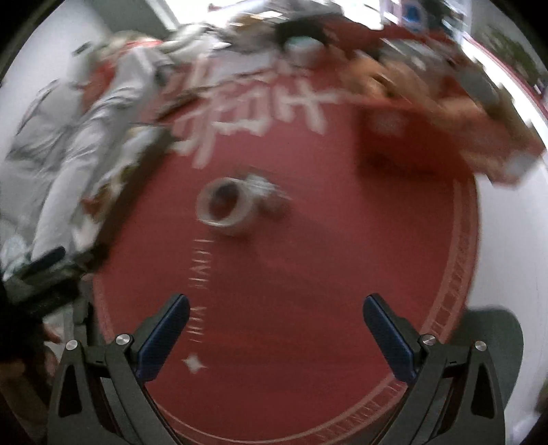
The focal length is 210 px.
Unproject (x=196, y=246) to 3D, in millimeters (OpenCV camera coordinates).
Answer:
(-90, 14, 226)

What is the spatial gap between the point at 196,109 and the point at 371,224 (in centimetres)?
37.5

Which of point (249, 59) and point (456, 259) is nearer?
point (456, 259)

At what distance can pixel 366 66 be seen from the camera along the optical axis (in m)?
0.197

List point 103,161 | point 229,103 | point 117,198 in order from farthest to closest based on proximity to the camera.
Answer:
point 103,161 > point 229,103 > point 117,198

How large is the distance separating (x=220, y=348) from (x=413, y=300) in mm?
185

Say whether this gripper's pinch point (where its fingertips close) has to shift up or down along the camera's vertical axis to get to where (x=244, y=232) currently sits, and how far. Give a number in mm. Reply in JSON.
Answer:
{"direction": "up", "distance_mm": 38}

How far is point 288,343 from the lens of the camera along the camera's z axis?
168 mm

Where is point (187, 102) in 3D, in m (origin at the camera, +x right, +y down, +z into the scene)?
(-0.191, -0.285, 0.363)

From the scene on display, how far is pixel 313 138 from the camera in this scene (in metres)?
0.233

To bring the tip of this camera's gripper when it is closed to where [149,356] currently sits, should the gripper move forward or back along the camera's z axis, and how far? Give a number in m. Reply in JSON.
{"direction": "back", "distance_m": 0.066}

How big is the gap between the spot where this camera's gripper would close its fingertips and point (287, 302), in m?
0.057

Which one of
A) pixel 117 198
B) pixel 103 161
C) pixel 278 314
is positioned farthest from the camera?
pixel 103 161

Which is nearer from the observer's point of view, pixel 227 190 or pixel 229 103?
pixel 227 190

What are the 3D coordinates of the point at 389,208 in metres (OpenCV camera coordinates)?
(0.109, -0.025, 0.181)

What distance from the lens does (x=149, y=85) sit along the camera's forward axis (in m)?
1.000

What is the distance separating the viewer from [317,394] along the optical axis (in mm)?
144

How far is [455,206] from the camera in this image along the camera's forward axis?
160 mm

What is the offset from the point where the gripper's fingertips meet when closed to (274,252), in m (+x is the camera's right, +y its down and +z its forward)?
(-0.002, -0.019, 0.070)

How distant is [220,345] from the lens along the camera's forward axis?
182 mm

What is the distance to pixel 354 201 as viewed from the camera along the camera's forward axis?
7.62 inches

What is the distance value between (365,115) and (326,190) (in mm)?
91

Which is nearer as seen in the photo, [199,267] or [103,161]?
[199,267]

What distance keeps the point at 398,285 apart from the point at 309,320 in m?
0.084

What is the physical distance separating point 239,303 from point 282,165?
0.155 metres

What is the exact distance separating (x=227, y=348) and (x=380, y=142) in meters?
0.232

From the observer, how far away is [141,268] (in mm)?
241
